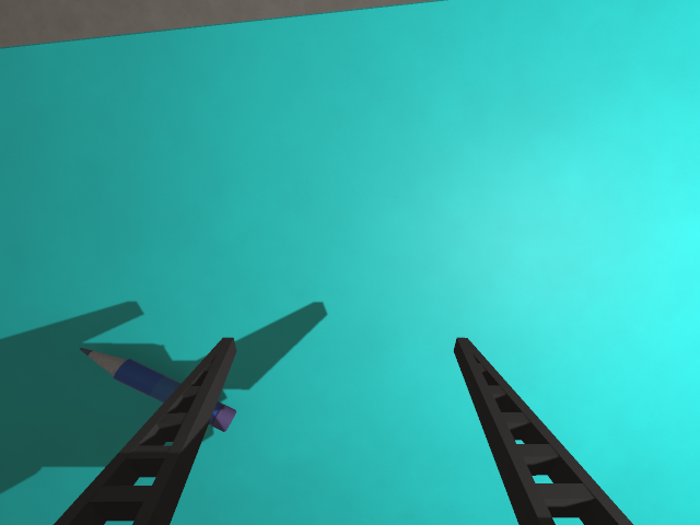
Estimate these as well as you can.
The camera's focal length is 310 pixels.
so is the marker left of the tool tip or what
Yep

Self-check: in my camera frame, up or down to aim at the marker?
Needs to go down.

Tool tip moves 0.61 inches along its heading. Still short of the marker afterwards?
Yep

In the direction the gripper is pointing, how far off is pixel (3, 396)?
1.7 inches from the fingertips.

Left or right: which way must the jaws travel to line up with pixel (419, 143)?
right

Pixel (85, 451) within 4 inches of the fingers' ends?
Nope

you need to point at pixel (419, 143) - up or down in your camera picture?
I'd say up.

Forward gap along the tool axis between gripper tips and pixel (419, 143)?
4.2 inches in the pointing direction.

